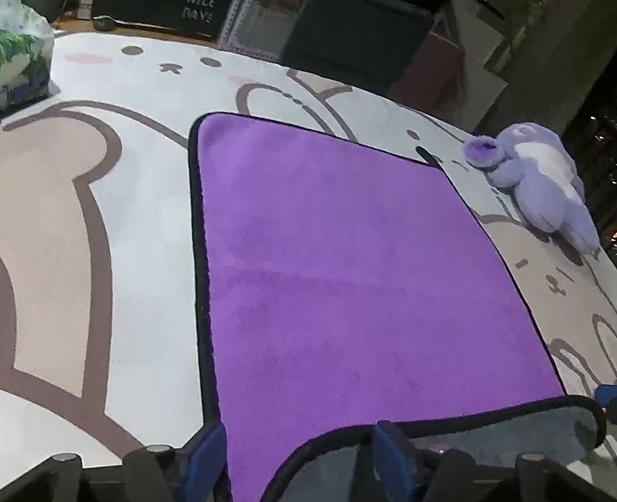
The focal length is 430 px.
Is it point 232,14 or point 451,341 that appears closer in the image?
point 451,341

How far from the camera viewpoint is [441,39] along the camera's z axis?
1741 millimetres

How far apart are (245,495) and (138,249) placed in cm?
14.1

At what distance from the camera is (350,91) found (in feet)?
1.749

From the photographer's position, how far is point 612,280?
55.7 cm

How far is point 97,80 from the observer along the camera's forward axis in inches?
13.04

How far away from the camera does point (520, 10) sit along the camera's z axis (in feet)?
6.088

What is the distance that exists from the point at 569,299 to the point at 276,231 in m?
0.358

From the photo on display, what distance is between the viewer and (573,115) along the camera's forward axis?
2436 mm

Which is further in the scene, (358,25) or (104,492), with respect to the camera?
(358,25)

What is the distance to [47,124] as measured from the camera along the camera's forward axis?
267 mm

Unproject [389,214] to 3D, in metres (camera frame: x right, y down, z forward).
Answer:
(0.066, -0.031, 0.345)

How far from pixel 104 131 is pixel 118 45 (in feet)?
0.607

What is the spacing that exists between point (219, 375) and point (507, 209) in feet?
1.451

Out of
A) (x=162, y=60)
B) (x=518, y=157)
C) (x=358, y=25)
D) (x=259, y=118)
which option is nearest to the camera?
(x=259, y=118)

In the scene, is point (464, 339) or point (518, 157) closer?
point (464, 339)

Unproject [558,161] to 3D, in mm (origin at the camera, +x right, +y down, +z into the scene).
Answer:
(349, -141, 526)

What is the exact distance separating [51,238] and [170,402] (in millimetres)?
113

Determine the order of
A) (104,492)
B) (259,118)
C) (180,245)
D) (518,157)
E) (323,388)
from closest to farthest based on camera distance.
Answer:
(104,492), (323,388), (180,245), (259,118), (518,157)

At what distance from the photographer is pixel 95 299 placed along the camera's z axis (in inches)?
7.49

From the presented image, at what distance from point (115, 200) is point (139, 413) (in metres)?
0.135

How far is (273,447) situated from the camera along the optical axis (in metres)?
0.172

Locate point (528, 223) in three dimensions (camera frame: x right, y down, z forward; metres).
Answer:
(0.283, -0.045, 0.506)
